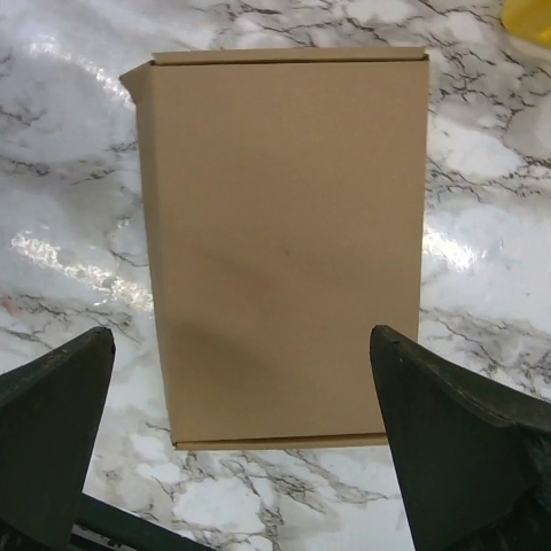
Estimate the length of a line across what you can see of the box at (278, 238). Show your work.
Physical span ≈ 20.1 cm
Edges: (273, 50), (284, 446)
Span in pixels = √((284 − 273)² + (446 − 50)²) = 396 px
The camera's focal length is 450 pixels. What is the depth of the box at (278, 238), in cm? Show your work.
Distance from the camera = focal length × physical span ÷ span in pixels = 450 × 20.1 ÷ 396 = 22.8 cm
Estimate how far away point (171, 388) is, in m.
0.24
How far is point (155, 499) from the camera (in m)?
0.28
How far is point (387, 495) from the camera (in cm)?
28.7
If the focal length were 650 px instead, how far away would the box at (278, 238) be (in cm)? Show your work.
Distance from the camera = focal length × physical span ÷ span in pixels = 650 × 20.1 ÷ 396 = 33.0 cm
